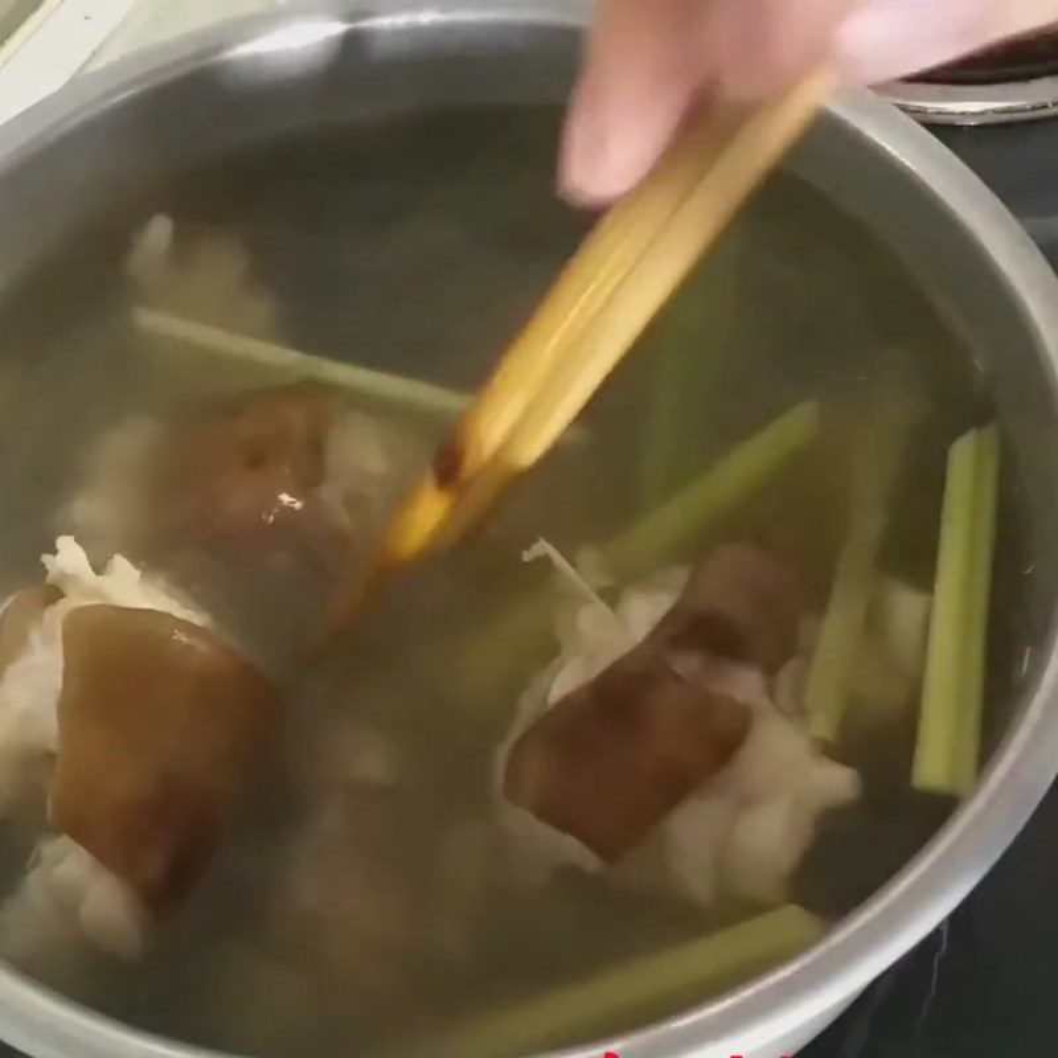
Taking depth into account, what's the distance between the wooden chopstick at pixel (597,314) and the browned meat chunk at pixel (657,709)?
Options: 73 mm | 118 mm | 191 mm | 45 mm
73 mm

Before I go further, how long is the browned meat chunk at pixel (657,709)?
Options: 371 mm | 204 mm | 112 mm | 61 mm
61 mm

